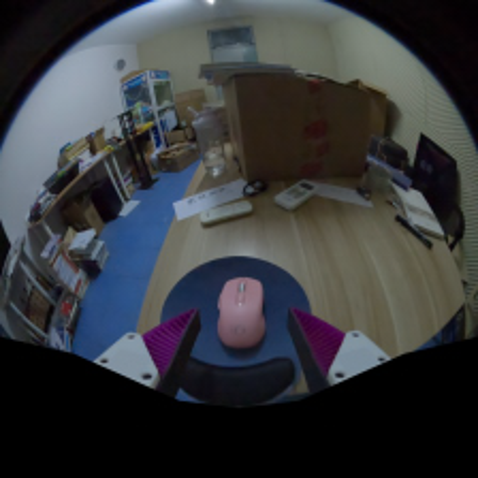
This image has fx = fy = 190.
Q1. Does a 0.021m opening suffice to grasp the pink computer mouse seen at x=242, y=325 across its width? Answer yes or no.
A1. No.

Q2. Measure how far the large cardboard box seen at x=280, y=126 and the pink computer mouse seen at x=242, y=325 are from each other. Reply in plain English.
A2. Going straight from the large cardboard box seen at x=280, y=126 to the pink computer mouse seen at x=242, y=325 covers 0.438m.

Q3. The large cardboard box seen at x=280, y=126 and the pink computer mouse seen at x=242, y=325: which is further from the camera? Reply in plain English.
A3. Of the pair the large cardboard box seen at x=280, y=126 and the pink computer mouse seen at x=242, y=325, the one farther out is the large cardboard box.

